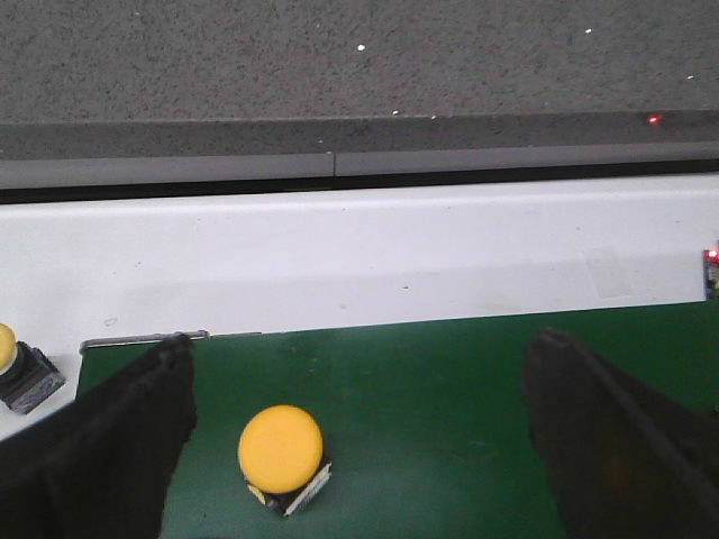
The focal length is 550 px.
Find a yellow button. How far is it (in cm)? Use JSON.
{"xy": [281, 440], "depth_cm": 27.9}
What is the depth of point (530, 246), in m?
0.473
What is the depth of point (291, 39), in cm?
46.3
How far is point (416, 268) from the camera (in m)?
0.458
